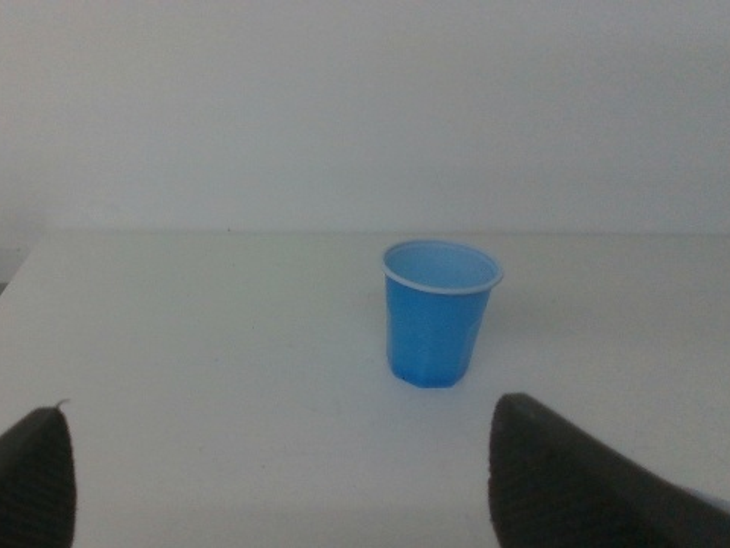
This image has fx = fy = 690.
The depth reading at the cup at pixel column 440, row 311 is 39.5 centimetres.
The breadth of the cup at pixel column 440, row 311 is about 5.6 centimetres.
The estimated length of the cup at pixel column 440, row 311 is 9.4 centimetres.
